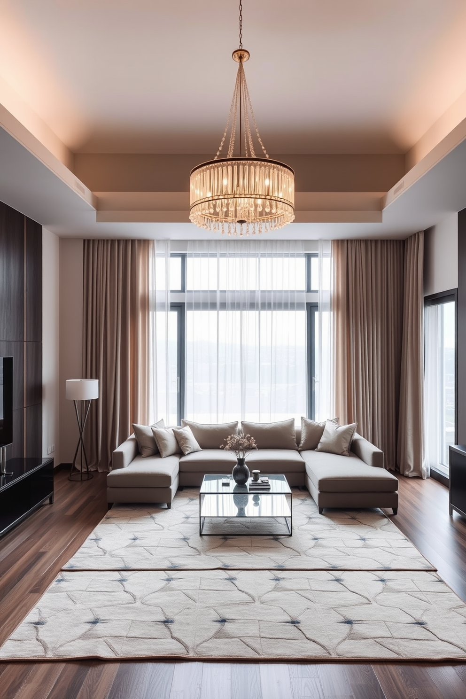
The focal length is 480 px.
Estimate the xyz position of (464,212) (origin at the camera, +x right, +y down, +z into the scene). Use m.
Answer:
(2.35, -1.39, 4.83)

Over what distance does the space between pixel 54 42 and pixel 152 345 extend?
3508 millimetres

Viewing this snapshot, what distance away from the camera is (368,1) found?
306 centimetres

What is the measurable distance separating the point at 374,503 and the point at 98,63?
4.36 metres

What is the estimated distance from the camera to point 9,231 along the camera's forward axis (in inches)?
184

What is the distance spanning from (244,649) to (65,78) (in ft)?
14.0

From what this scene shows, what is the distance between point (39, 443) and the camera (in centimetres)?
543

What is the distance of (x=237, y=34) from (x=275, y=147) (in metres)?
1.91

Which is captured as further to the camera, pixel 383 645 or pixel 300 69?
pixel 300 69

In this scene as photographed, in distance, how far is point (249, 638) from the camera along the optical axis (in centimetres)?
247

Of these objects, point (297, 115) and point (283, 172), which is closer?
point (283, 172)

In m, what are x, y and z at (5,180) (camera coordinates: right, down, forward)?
(-1.90, -1.41, 3.98)

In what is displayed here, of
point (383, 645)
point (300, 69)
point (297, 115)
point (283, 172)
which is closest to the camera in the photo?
point (383, 645)

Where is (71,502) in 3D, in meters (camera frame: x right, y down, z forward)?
(-1.61, 1.53, 4.74)

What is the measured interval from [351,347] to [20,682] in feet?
16.2

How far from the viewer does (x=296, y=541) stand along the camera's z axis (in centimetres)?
374

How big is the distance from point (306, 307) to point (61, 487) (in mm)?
3705

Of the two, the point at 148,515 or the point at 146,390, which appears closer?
the point at 148,515

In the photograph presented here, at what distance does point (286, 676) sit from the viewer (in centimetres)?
221

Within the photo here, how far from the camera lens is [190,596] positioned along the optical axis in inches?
114

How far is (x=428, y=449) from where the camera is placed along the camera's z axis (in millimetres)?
5859

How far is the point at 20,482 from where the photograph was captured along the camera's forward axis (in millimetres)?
4098

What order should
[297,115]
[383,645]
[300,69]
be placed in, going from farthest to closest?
[297,115] > [300,69] > [383,645]
